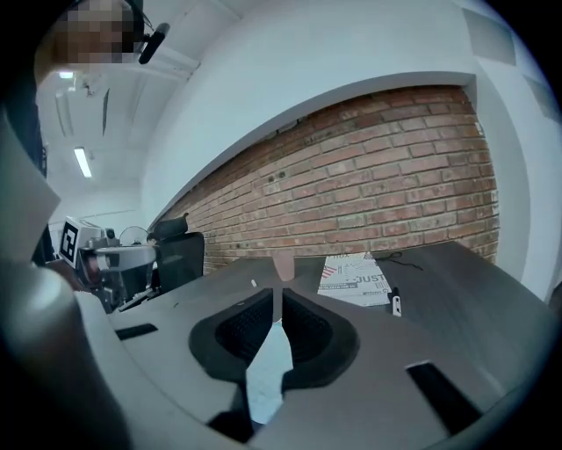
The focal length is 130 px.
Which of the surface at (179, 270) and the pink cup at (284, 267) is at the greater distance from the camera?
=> The surface at (179, 270).
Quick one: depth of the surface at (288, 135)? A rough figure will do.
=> 61 cm.
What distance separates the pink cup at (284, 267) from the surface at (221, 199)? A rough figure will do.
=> 75 cm.
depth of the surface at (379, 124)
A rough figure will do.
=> 40 cm.
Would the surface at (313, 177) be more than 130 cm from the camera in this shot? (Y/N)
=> N.
